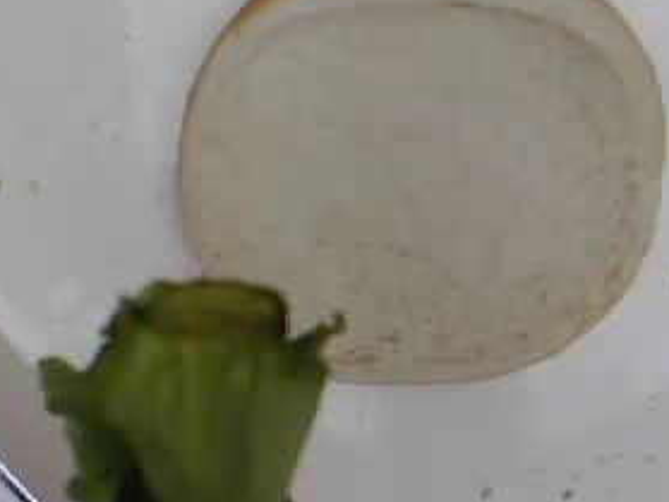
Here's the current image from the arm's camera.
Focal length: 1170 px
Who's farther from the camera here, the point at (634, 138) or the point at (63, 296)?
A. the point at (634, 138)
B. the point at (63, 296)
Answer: B
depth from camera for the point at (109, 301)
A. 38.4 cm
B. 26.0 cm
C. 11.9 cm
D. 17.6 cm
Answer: B
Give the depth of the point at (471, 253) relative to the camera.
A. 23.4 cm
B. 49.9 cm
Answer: A
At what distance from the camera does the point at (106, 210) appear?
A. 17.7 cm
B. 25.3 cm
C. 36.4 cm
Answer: B
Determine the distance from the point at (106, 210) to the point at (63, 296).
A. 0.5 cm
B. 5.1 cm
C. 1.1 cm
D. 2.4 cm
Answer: D
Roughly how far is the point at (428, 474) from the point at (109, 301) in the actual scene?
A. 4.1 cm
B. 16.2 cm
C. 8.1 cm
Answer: C
